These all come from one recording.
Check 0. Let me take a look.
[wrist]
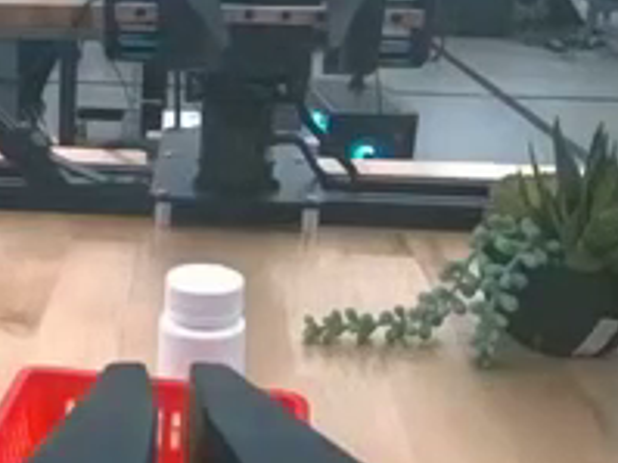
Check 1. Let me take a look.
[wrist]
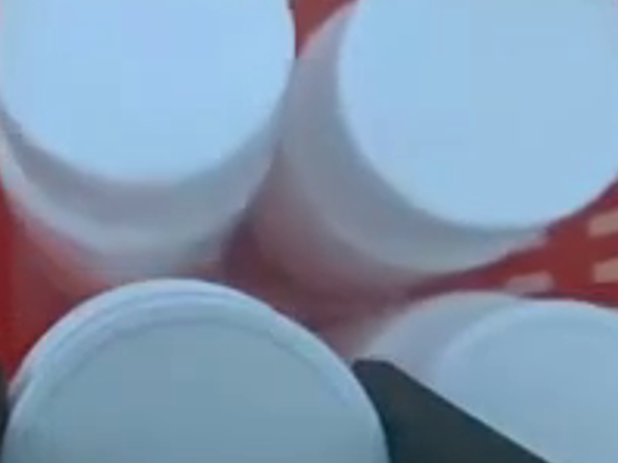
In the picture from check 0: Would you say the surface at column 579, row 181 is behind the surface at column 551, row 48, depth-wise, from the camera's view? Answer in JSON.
{"value": false}
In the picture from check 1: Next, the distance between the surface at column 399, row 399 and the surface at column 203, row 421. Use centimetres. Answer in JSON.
{"value_cm": 2.0}
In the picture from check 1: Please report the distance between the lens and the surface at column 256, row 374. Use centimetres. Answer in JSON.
{"value_cm": 9.0}
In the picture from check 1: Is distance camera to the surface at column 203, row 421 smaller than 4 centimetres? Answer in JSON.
{"value": false}
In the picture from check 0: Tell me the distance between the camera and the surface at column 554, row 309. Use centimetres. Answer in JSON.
{"value_cm": 56.7}
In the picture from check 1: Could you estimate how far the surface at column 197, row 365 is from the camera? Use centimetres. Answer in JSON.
{"value_cm": 9.0}
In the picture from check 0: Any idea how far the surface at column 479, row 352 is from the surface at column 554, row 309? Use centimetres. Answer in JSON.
{"value_cm": 4.4}
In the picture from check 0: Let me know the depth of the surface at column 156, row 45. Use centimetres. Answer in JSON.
{"value_cm": 59.3}
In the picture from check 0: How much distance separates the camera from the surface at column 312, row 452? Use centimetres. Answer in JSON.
{"value_cm": 8.4}
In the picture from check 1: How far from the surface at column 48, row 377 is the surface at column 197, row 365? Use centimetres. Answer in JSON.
{"value_cm": 1.3}
